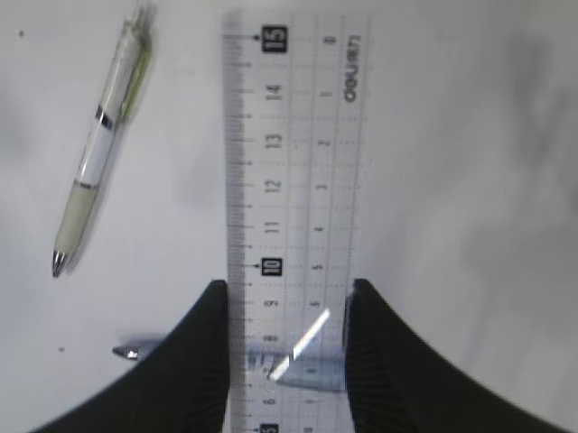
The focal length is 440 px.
Point <138, 268> — depth?
Point <138, 268> sits about 24.7 cm away.

What's nearer the camera in this picture, point <0, 280> or point <458, 143>?
Closer: point <458, 143>

Straight-line distance, point <0, 280> to the pen at <100, 154>?
Looks like 10.1 cm.

Tell me how far into the scene the pen at <100, 154> sits, measured from the camera.
Around 23.5 cm.

Please estimate how far point <138, 268> lies from point <518, 216>.
Estimated: 20.1 cm.

How far is point <48, 229> from where the picture was taken?
Maybe 25.2 cm.

what depth is point <57, 69> at
The camera is 24.0 cm from point <57, 69>.

What depth does the camera see point <518, 216> at?
About 21.9 cm from the camera.

